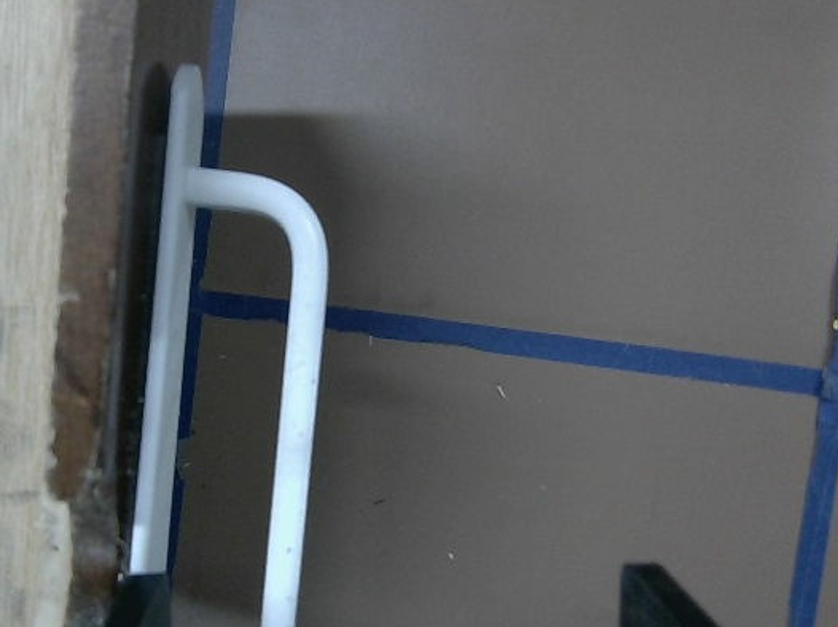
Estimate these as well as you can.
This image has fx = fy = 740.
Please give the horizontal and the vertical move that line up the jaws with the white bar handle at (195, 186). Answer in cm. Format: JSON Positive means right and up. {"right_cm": -3.9, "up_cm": 8.4}
